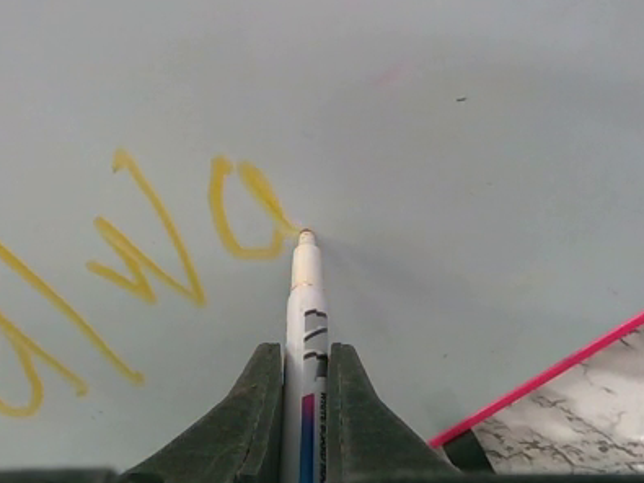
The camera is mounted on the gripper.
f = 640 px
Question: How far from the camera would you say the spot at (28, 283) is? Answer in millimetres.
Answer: 178 mm.

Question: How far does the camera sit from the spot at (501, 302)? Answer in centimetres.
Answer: 22 cm.

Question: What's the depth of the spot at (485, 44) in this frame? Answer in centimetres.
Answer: 17 cm.

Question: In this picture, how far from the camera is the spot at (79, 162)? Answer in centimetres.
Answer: 16 cm.

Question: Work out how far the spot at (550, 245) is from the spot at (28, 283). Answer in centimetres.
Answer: 16 cm.

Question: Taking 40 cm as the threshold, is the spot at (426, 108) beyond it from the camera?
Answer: No.

